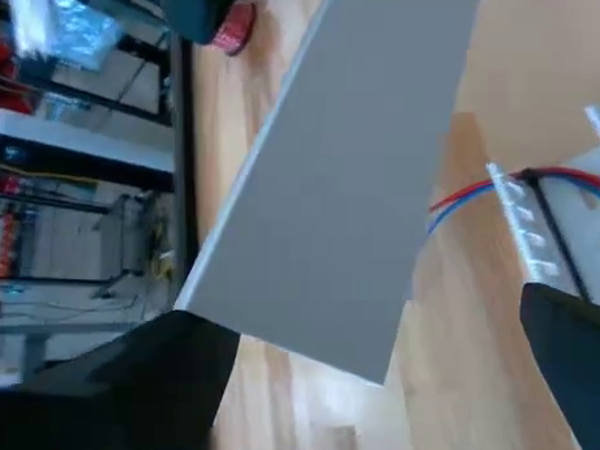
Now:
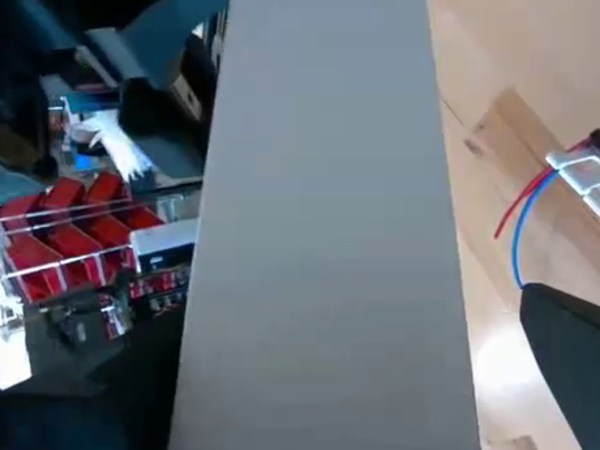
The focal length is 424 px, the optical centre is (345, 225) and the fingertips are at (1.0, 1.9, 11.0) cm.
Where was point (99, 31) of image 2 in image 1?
out of view
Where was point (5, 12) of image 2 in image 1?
out of view
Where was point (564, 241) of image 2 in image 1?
[459, 256]
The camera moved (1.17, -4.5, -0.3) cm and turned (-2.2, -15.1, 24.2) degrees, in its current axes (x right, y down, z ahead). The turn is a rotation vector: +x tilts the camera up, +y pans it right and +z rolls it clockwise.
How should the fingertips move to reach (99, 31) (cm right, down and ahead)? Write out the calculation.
In image 1: out of view, so can't triangulate
Depth: about 12.7 cm
Right of the camera: about -7.5 cm
Down from the camera: about -5.9 cm
From the fingertips = (right, down, depth) - fingertips = (-7.5, -5.9, 12.7) - (1.0, 1.9, 11.0) = (-8.5, -7.8, 1.7) cm
Between the fingers? no
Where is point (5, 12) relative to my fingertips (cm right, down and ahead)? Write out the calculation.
In image 1: out of view, so can't triangulate
Depth: about 11.7 cm
Right of the camera: about -9.5 cm
Down from the camera: about -6.0 cm
From the fingertips = (right, down, depth) - fingertips = (-9.5, -6.0, 11.7) - (1.0, 1.9, 11.0) = (-10.5, -7.9, 0.7) cm
Between the fingers? no
